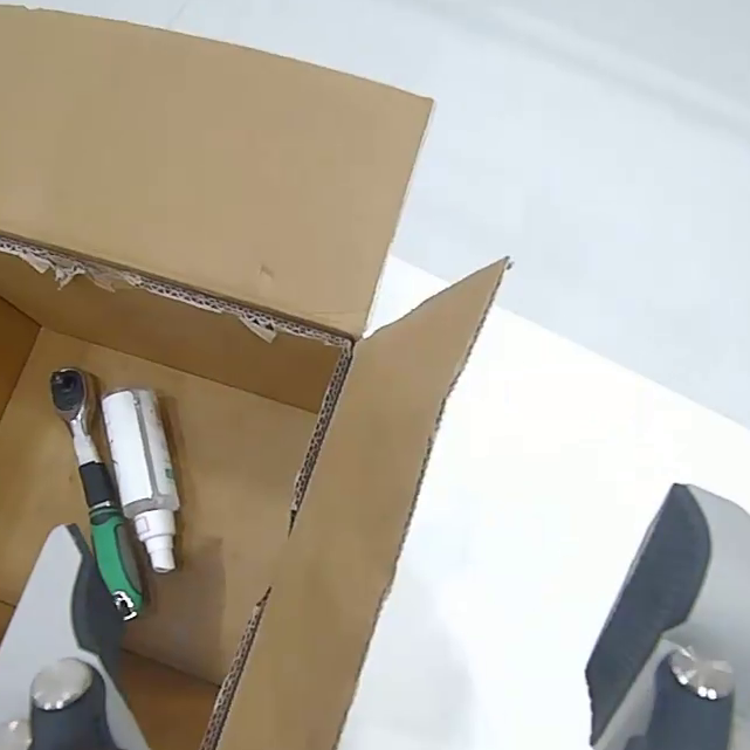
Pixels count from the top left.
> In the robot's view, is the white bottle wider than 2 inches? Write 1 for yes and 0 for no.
0
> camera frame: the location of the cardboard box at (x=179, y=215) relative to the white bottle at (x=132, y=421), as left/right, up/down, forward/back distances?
Right: 3.0 inches, up: 4.0 inches, back: 4.5 inches
